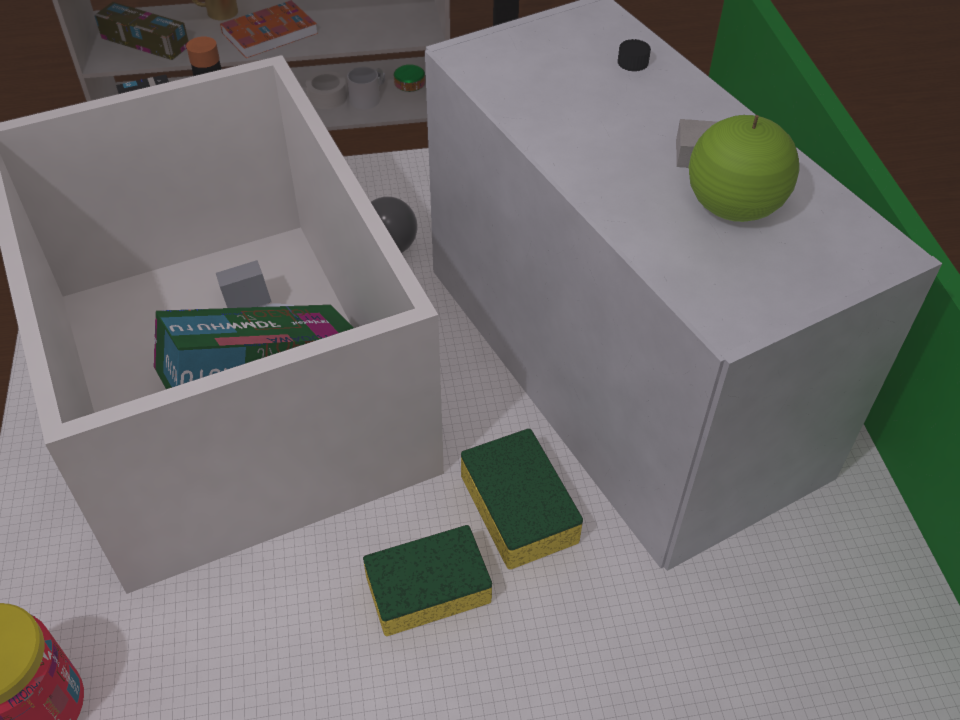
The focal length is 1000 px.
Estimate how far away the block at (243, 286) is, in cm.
102.3
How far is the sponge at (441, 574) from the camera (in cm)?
83.8
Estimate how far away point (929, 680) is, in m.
0.824
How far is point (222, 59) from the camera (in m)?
2.437
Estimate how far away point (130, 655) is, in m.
0.833
